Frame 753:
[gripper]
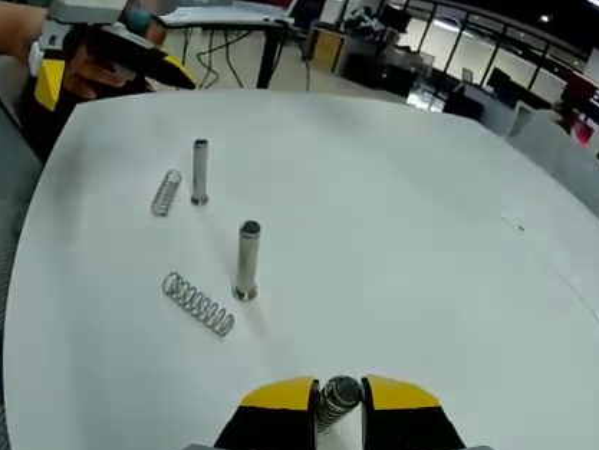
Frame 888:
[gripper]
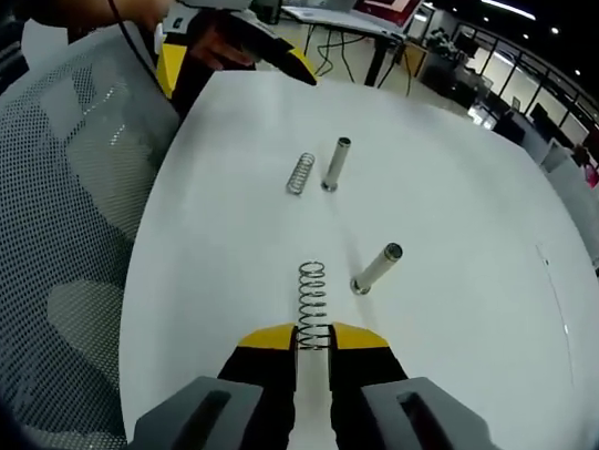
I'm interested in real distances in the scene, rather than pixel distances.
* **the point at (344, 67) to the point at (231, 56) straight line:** 292.1 centimeters.
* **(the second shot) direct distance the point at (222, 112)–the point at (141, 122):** 12.5 centimeters.
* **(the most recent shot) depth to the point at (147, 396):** 10.0 centimeters.
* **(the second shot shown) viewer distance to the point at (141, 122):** 21.0 centimeters.
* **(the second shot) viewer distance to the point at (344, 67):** 245.2 centimeters.
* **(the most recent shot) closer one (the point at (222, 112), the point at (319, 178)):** The point at (319, 178).
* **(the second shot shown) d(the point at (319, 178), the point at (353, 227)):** 6.7 centimeters.
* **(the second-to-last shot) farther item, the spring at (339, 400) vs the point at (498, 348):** The point at (498, 348).
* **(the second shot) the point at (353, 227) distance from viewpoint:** 21.2 centimeters.
